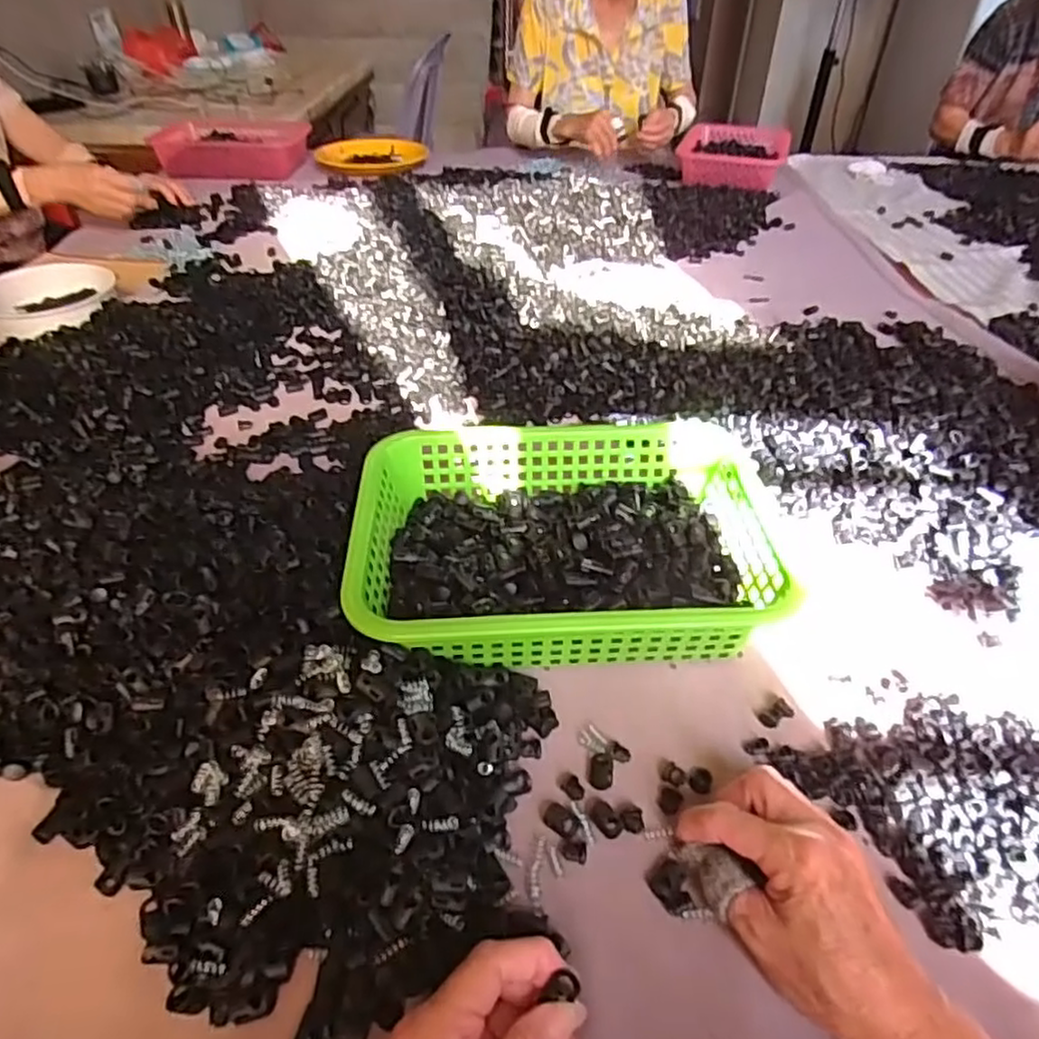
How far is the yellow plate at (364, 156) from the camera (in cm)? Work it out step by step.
Edges: (313, 158), (429, 153)
True size ≈ 25.4 cm
Apparent size = √((429 - 313)² + (158 - 153)²) = 116 px
Focal length ≈ 700 px
Depth = focal length · true size / apparent size = 700 · 25.4 / 116 = 153.3 cm
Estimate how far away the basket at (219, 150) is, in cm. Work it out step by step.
Edges: (153, 150), (309, 151)
True size ≈ 33.5 cm
Apparent size = √((309 - 153)² + (151 - 150)²) = 156 px
Depth = focal length · true size / apparent size = 700 · 33.5 / 156 = 150.3 cm
